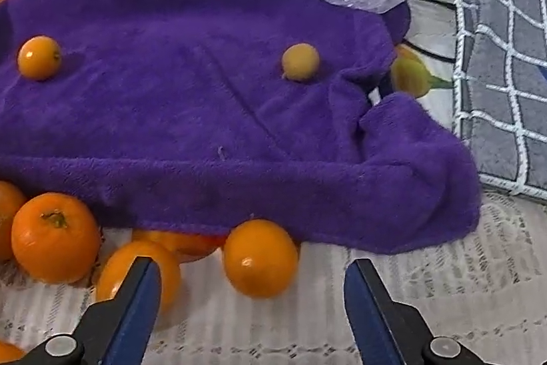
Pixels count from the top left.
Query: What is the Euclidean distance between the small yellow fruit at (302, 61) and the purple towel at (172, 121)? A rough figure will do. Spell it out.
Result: nine centimetres
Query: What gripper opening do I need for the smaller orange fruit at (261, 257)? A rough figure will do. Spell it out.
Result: three centimetres
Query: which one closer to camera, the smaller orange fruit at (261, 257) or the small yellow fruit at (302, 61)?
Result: the smaller orange fruit
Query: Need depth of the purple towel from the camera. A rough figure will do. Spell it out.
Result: twenty-four centimetres
